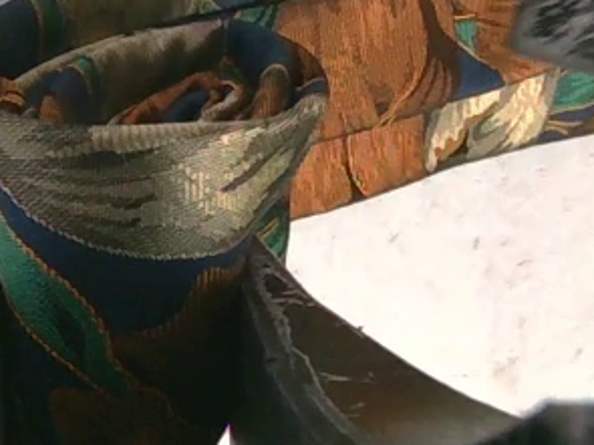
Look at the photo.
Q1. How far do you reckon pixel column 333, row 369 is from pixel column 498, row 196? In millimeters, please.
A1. 193

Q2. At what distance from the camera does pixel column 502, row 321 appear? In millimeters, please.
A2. 297

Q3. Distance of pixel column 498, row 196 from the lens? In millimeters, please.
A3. 272

